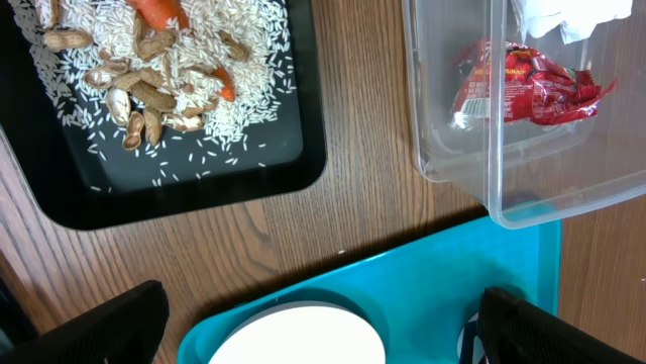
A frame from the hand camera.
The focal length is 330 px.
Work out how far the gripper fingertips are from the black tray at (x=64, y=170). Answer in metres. 0.227
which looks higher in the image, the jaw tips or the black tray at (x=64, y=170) the black tray at (x=64, y=170)
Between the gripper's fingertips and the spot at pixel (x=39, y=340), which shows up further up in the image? the gripper's fingertips
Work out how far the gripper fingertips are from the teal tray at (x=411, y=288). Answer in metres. 0.280
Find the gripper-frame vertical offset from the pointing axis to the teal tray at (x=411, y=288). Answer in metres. down 0.181
